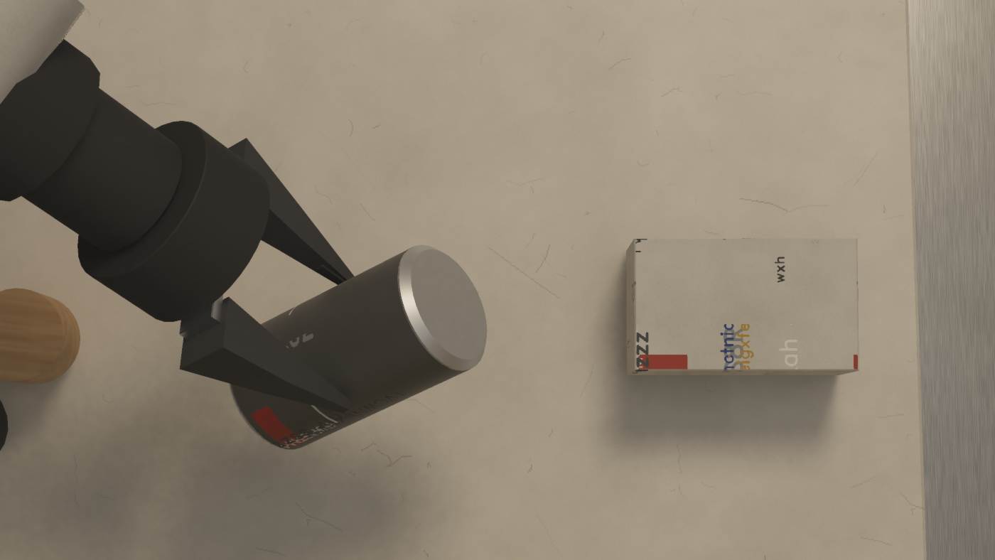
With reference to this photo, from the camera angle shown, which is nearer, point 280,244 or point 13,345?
point 280,244

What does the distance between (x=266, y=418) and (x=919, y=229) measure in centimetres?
105.5

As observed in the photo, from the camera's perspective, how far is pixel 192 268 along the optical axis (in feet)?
3.192

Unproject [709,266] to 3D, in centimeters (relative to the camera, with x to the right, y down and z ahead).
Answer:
(11.3, -0.7, 115.7)

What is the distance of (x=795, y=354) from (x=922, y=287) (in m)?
0.875

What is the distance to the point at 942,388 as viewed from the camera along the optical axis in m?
1.988

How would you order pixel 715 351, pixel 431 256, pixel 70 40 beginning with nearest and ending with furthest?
pixel 431 256
pixel 715 351
pixel 70 40

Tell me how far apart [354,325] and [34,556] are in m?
0.291

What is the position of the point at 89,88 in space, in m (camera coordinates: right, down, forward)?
(-0.176, -0.083, 0.934)

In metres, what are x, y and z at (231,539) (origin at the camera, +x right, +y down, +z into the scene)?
(-0.150, 0.146, 1.218)

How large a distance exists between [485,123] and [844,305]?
0.765ft

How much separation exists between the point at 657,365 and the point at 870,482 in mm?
158

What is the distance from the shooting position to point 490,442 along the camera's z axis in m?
1.222

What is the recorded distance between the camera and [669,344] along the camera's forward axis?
45.41 inches

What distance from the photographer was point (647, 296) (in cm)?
115.5

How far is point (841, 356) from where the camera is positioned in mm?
1153

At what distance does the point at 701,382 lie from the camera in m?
1.225

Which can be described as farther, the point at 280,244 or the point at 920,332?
the point at 920,332

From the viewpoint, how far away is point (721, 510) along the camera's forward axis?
121.9cm

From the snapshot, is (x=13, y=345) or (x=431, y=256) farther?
(x=13, y=345)

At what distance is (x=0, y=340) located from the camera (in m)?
1.177

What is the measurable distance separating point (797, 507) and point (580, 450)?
127 mm

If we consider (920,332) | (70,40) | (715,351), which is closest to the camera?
(715,351)
